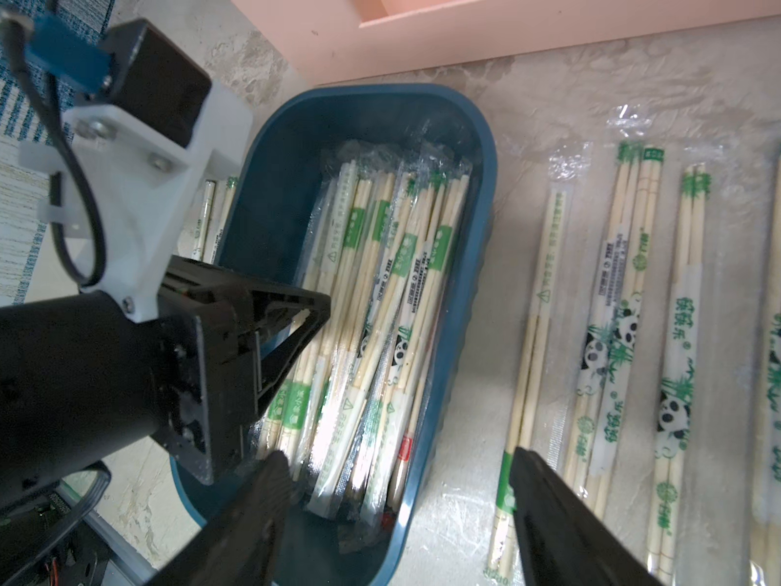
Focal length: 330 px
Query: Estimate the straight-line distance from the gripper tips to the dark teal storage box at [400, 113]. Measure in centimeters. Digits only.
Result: 17.3
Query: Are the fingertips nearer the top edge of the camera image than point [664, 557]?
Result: yes
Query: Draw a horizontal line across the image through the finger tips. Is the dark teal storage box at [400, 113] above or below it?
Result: above
